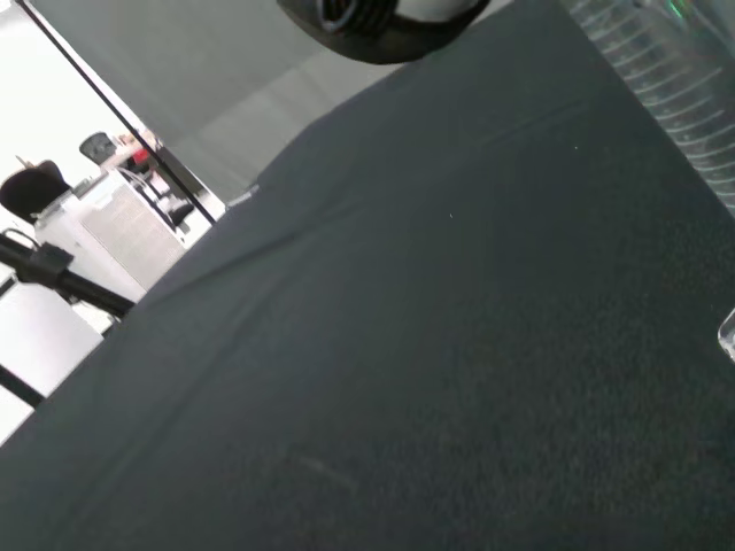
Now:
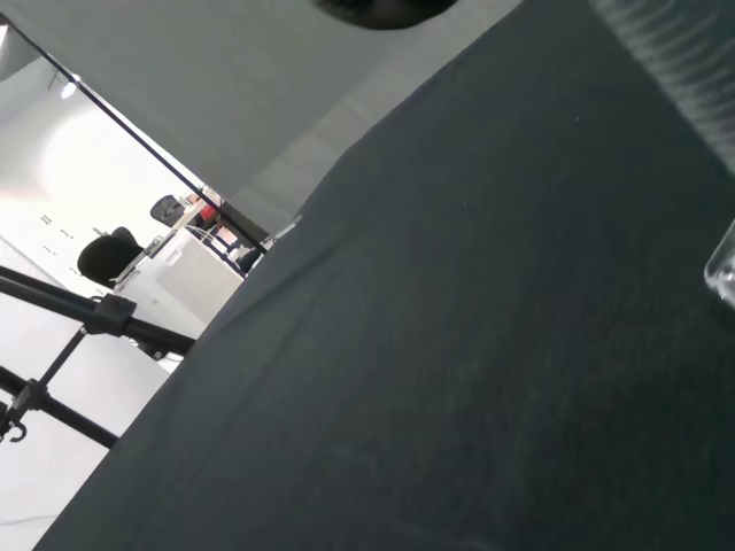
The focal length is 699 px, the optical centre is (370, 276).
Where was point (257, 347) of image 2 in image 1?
[210, 326]
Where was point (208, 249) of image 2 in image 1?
[140, 197]
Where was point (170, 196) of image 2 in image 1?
[102, 134]
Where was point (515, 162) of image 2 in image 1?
[506, 179]
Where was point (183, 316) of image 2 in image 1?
[106, 264]
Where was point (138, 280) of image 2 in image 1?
[62, 220]
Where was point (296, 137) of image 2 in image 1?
[249, 95]
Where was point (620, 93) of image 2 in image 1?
[624, 129]
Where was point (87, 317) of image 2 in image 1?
[21, 264]
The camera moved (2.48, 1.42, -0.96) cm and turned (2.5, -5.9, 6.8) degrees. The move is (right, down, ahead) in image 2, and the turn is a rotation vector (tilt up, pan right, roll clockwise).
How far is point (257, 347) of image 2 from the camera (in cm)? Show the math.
Match in image 1: (210, 326)
Lens distortion: small
With the camera's turn undone = (210, 326) rotated by (-2.5, 5.9, -6.8) degrees = (292, 370)
Shift in x = 292 − 257 = 35 px
Pixels from centre = 292 − 370 = -78 px
Depth = (focal length × move right − pixels from centre × move ahead) ÷ shift = (699 × 2.48 − (-78) × (-0.96)) ÷ 35 = (1733.52 − 74.88) ÷ 35 = 1658.64 ÷ 35 = 47.4 cm
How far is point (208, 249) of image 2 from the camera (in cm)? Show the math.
Match in image 1: (140, 197)
Lens distortion: small
With the camera's turn undone = (140, 197) rotated by (-2.5, 5.9, -6.8) degrees = (212, 252)
Shift in x = 212 − 208 = 4 px, too small to triangulate
Estimated depth ≈ 270.0 cm
